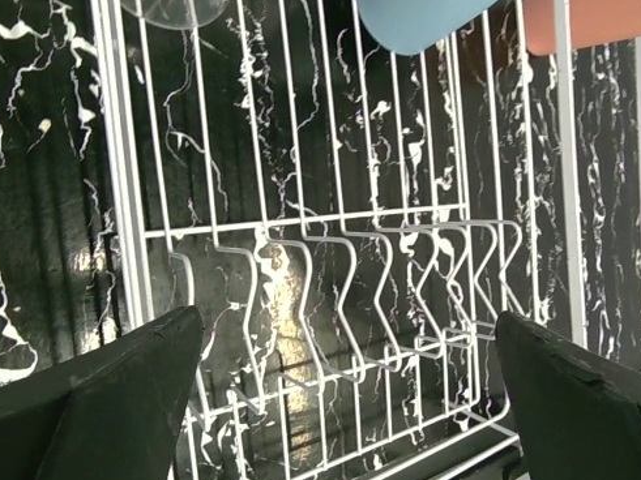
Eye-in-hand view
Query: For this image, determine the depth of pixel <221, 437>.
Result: Its depth is about 32.7 centimeters.
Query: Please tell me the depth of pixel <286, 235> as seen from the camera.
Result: About 35.5 centimeters.
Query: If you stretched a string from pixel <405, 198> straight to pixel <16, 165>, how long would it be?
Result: It's about 26.9 centimeters.
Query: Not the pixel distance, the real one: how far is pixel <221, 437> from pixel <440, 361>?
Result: Estimated: 20.4 centimeters.
